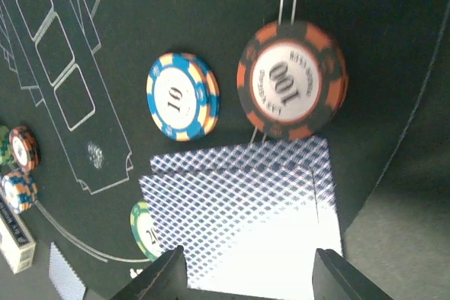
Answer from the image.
Query: Which direction and how far sideways to align the fingertips with the green chip near (x=141, y=220)?
Result: Left: 0.059 m
Query: how much further forward from the jaw tips to the green chip near (x=141, y=220)
Result: About 0.061 m
